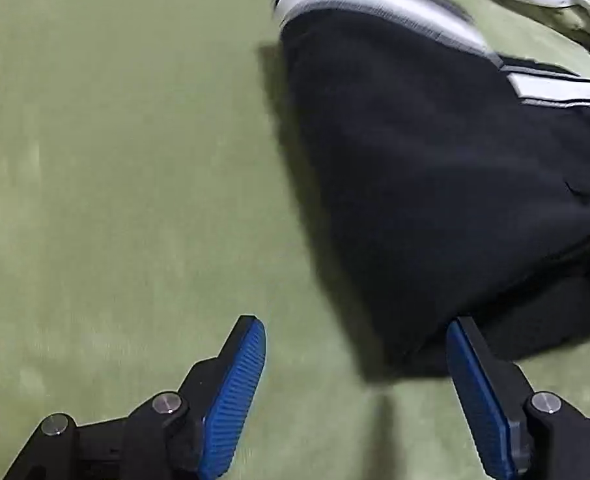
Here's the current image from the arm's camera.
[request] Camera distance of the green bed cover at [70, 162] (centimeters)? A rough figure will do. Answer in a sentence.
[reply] The green bed cover at [70, 162] lies at roughly 19 centimeters from the camera.
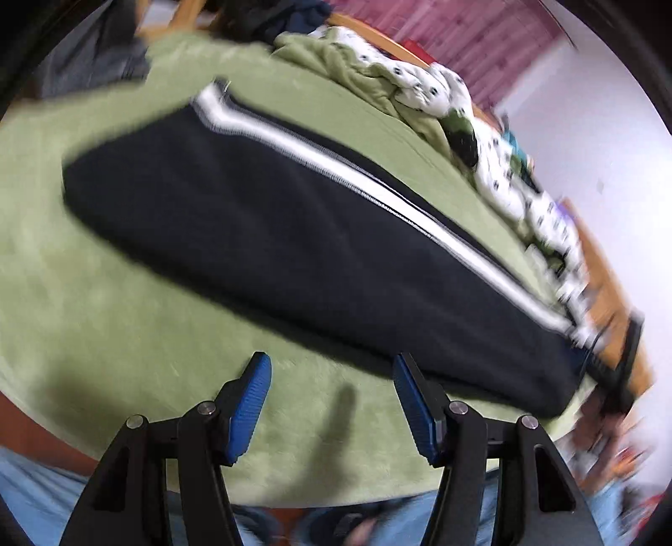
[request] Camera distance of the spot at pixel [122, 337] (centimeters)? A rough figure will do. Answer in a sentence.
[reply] The spot at pixel [122, 337] lies at roughly 8 centimeters from the camera.
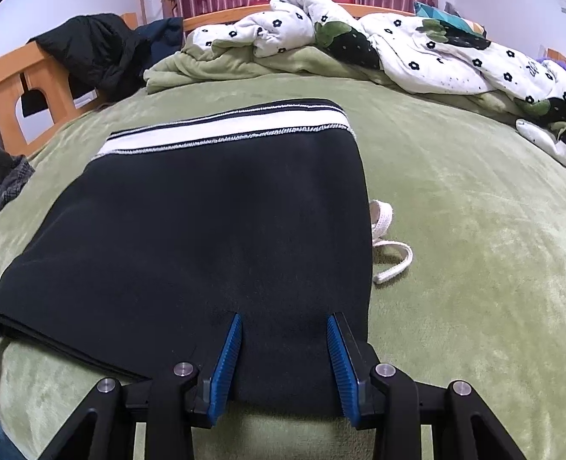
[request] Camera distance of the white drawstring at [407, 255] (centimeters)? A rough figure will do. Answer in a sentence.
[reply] The white drawstring at [407, 255] lies at roughly 16 centimeters from the camera.
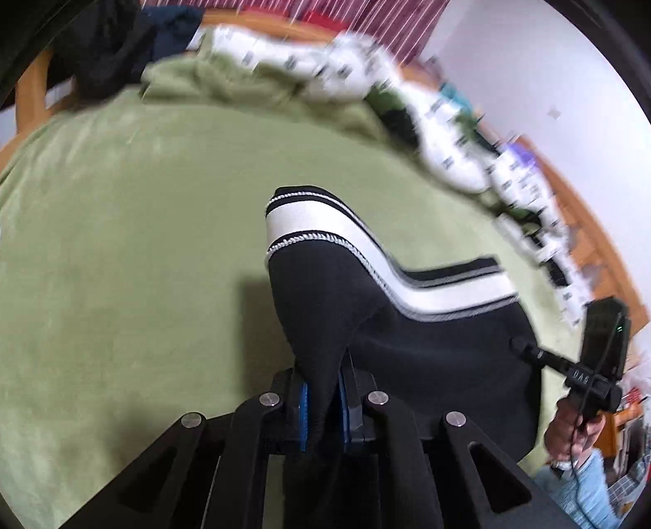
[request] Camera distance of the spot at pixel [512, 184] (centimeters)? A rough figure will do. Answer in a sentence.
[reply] The spot at pixel [512, 184] lies at roughly 65 centimeters from the camera.
